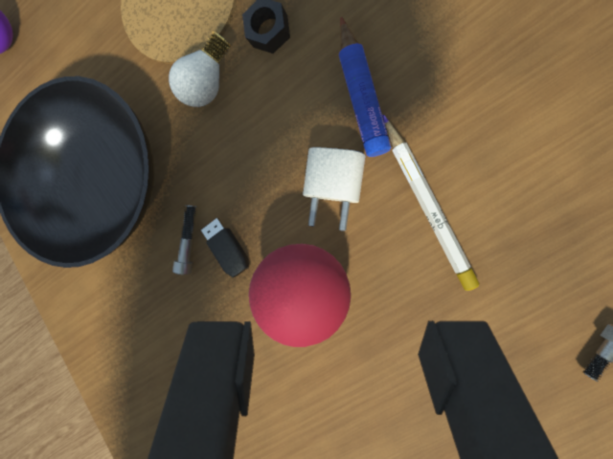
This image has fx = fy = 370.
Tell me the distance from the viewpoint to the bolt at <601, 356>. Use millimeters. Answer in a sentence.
Measured from the camera, the bolt at <601, 356> is 187 mm away.
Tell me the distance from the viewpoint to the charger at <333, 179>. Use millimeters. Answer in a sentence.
Measured from the camera, the charger at <333, 179> is 207 mm away.
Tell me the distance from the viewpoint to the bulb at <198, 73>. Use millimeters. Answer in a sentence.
Measured from the camera, the bulb at <198, 73> is 222 mm away.
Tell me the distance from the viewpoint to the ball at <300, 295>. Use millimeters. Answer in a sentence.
Measured from the camera, the ball at <300, 295> is 178 mm away.
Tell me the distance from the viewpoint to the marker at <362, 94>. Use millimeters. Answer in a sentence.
Measured from the camera, the marker at <362, 94> is 210 mm away.
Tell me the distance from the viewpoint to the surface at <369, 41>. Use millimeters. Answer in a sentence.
Measured from the camera, the surface at <369, 41> is 224 mm away.
